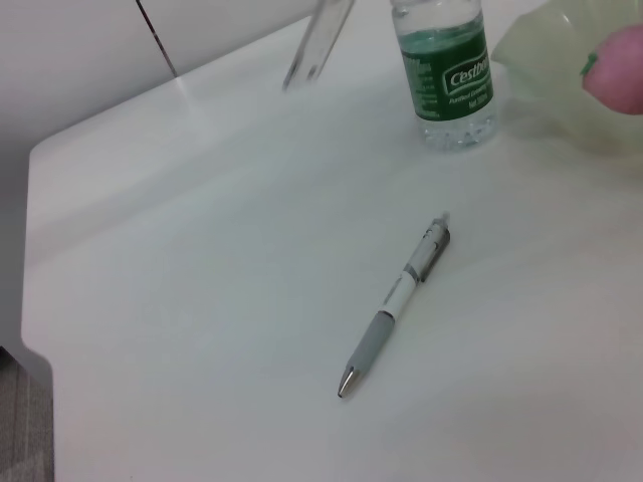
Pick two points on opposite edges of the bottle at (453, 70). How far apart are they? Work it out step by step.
Actual size ≈ 5.7 cm
Endpoints: (408, 77), (488, 66)
Size in the image = sqrt((488 - 408)^2 + (77 - 66)^2) = 81 px
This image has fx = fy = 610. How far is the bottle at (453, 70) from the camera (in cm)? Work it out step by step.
Distance from the camera = focal length * actual size / size in the image = 610 * 5.7 / 81 = 42.9 cm
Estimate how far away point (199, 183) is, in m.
0.560
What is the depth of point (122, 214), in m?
0.559
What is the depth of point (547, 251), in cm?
36.0
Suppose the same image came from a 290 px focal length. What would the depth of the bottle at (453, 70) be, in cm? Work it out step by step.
Distance from the camera = focal length * actual size / size in the image = 290 * 5.7 / 81 = 20.4 cm
